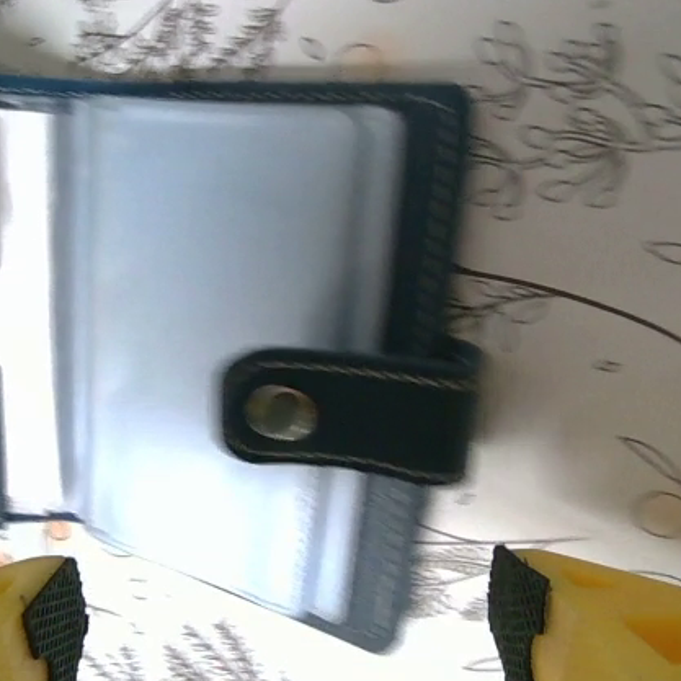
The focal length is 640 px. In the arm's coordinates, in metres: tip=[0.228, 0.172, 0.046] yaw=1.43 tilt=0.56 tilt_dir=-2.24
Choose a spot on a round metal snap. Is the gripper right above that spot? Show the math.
Round metal snap: pixel (280, 412)
Spot straight below the gripper: (367, 499)
Gap right in the picture ≈ -0.008 m
Gap up in the picture ≈ 0.021 m
Picture right, in the arm's axes = (cos(yaw), sin(yaw)) = (cos(1.43), sin(1.43)) = (0.140, 0.990)
Picture up, in the arm's axes = (-sin(yaw), cos(yaw)) = (-0.990, 0.140)
Move = gap right × picture right + gap up × picture up = -0.008 × (0.140, 0.990) + 0.021 × (-0.990, 0.140) = (-0.022, -0.005) m
Target = tip + move = (0.228, 0.172) + (-0.022, -0.005) = (0.206, 0.167) m
Distance to move = √((-0.022)² + (-0.005)²) = 0.023 m
Lined up (within 0.02 m)? 0.023 ≥ 0.02, so no
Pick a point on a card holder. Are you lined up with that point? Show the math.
Card holder: pixel (356, 412)
Spot straight below the gripper: (367, 499)
Gap right in the picture ≈ 0.004 m
Gap up in the picture ≈ 0.022 m
Picture right, in the arm's axes = (cos(yaw), sin(yaw)) = (cos(1.43), sin(1.43)) = (0.140, 0.990)
Picture up, in the arm's axes = (-sin(yaw), cos(yaw)) = (-0.990, 0.140)
Move = gap right × picture right + gap up × picture up = 0.004 × (0.140, 0.990) + 0.022 × (-0.990, 0.140) = (-0.021, 0.007) m
Target = tip + move = (0.228, 0.172) + (-0.021, 0.007) = (0.207, 0.179) m
Distance to move = √((-0.021)² + 0.007²) = 0.022 m
Lined up (within 0.02 m)? 0.022 ≥ 0.02, so no
